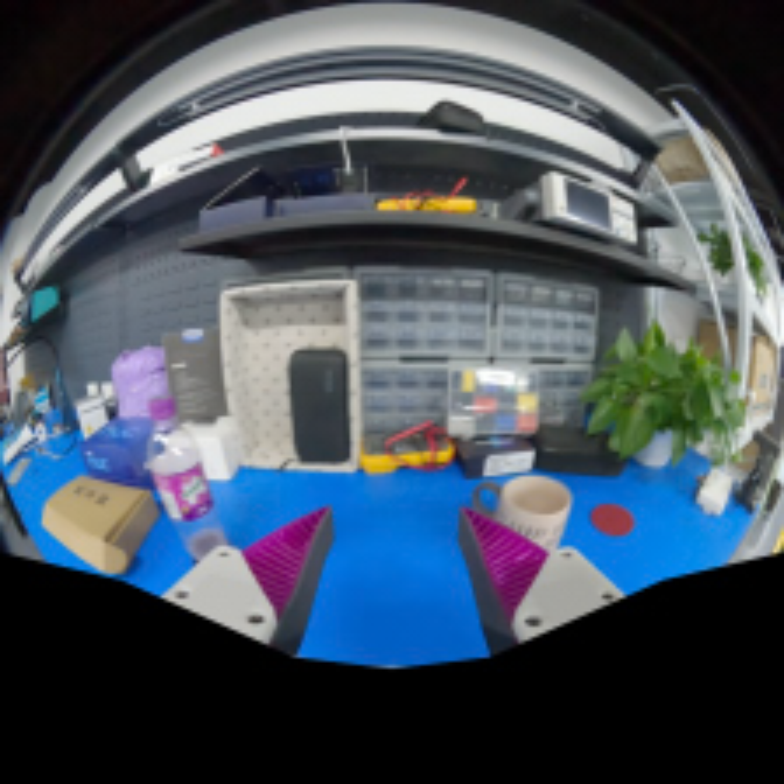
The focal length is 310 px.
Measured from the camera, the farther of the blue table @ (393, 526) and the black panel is the black panel.
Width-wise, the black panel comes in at 10cm.
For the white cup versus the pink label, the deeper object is the white cup.
